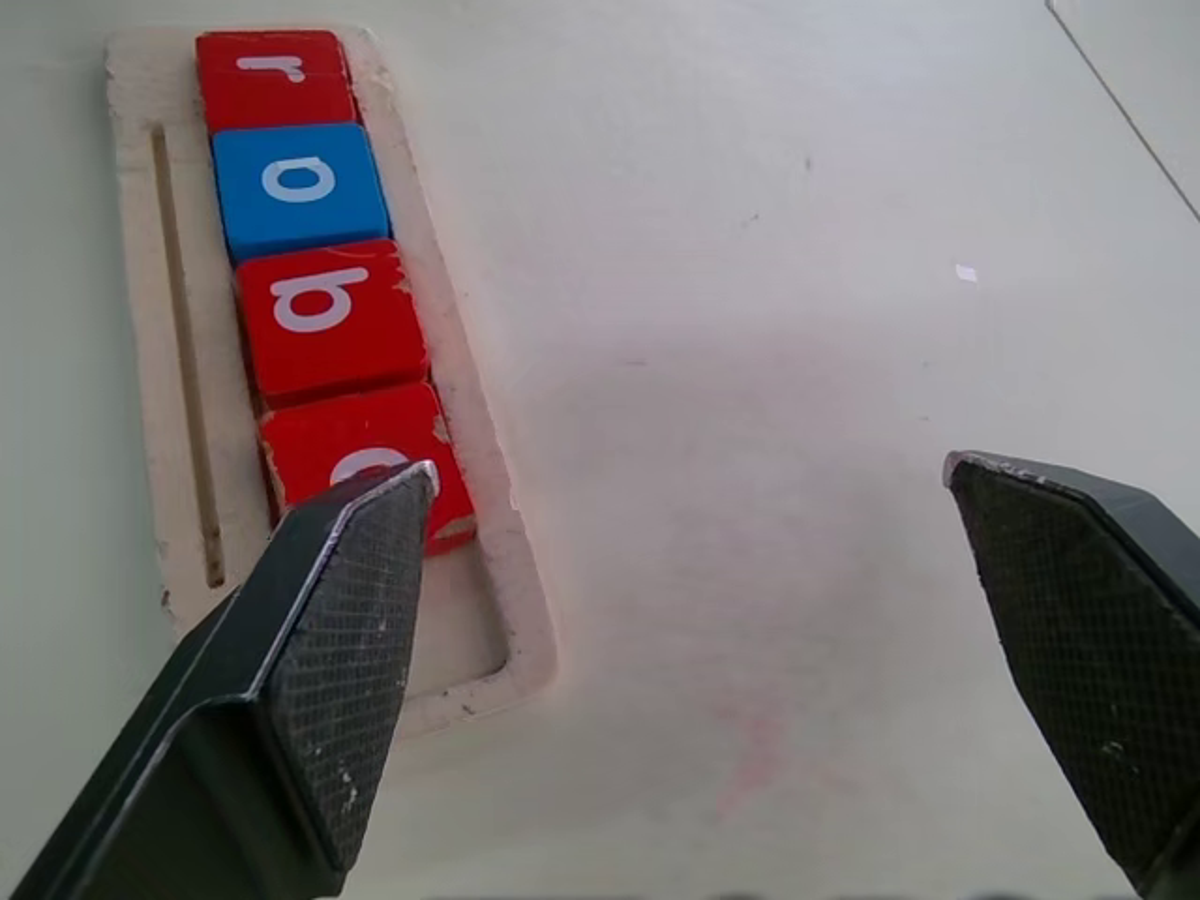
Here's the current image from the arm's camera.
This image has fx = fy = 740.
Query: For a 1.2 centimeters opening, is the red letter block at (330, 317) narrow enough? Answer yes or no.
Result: no
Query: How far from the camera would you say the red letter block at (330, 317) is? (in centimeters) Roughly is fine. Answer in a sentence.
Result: It's 14 centimeters away.
